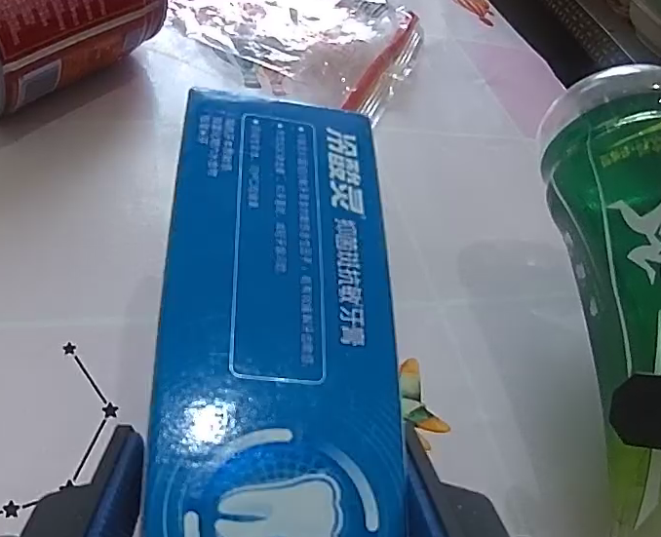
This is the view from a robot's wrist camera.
Prompt: Need depth of the red can located at 51,22 from the camera.
1: 47 cm 2: 30 cm 3: 19 cm
Response: 3: 19 cm

Prompt: How far away does the spot at pixel 519,490 sit from the point where this was shot?
1: 35 cm 2: 18 cm 3: 69 cm
Response: 2: 18 cm

Prompt: Tell me the distance from the viewpoint to the spot at pixel 403,244.
1: 11 cm 2: 48 cm 3: 5 cm 4: 23 cm
Response: 4: 23 cm

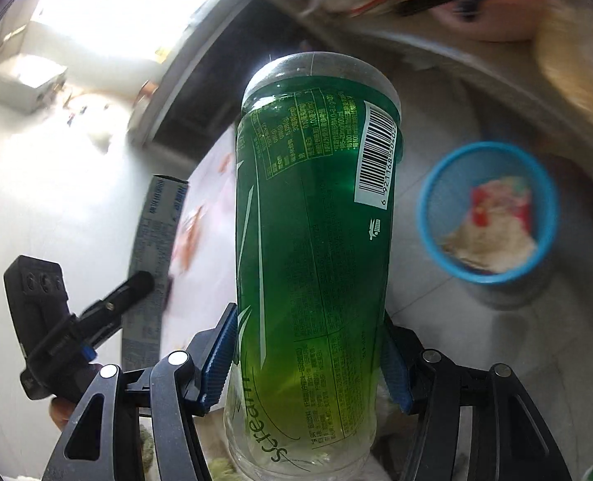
Prompt: Need depth of the green plastic bottle located at 316,243 from the camera.
1: 12 cm 2: 8 cm 3: 6 cm 4: 4 cm
Response: 2: 8 cm

Prompt: How far away does the spot at pixel 518,332 sit from the point where this was shot?
1: 34 cm 2: 8 cm 3: 4 cm 4: 16 cm
Response: 1: 34 cm

Prompt: Tell me the distance from the viewpoint to the spot at pixel 198,74.
1: 763 cm 2: 389 cm 3: 199 cm 4: 101 cm
Response: 4: 101 cm

